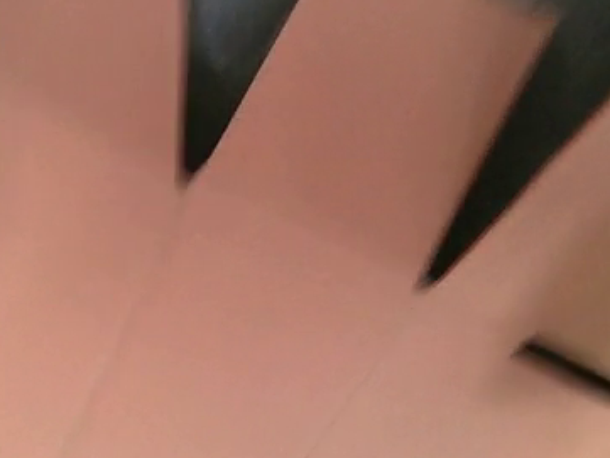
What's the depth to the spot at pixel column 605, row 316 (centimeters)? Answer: About 12.1cm.
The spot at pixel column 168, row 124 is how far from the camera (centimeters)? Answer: It's 11.4cm away.
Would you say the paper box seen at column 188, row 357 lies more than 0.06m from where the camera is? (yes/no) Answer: Yes
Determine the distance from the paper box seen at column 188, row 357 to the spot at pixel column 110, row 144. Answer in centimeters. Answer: Roughly 4.6cm.
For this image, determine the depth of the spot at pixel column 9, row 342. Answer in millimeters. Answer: Depth: 137mm.
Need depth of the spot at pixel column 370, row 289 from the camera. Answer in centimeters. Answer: Somewhere near 12.3cm.
